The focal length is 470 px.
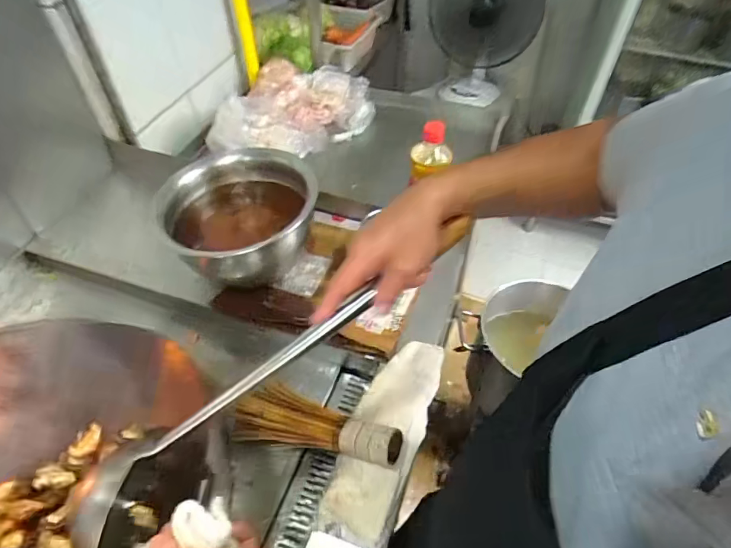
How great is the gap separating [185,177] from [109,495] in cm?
57.6

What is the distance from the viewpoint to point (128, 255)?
3.533ft

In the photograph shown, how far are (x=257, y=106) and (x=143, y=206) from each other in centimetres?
39.6

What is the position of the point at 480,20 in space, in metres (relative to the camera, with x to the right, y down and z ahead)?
(0.470, -1.034, 1.907)

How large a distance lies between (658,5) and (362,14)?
3.654ft

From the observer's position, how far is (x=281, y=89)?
1.272m

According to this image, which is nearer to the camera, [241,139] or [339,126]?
[241,139]

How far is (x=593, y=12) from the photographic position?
5.951 ft

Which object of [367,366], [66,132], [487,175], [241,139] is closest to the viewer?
[487,175]

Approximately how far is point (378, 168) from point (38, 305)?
0.881 m

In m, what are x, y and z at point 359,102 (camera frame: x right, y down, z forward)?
(-0.015, -0.458, 1.245)

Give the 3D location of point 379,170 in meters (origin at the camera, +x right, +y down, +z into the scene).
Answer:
(0.040, -0.297, 1.346)

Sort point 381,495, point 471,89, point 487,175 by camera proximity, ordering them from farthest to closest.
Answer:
point 471,89 > point 381,495 > point 487,175

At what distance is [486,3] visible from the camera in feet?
5.899

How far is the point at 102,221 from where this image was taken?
1038 mm

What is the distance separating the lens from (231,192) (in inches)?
36.97

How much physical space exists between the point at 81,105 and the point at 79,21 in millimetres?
164

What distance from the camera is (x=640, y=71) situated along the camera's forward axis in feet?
5.627

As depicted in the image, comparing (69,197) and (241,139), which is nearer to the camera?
(69,197)

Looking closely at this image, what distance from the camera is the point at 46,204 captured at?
0.967 metres

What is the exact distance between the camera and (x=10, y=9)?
811 millimetres

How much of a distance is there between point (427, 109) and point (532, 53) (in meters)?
0.702
